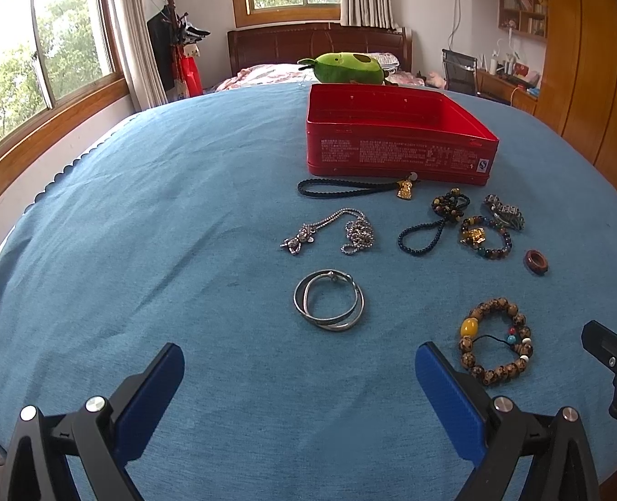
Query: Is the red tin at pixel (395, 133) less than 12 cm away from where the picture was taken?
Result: no
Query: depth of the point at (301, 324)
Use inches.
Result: 7.8
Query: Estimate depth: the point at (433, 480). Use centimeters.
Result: 11.3
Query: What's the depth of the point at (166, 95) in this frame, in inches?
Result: 73.5
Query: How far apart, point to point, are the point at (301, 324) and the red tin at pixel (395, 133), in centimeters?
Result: 23.2
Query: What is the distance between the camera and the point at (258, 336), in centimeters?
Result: 19.2
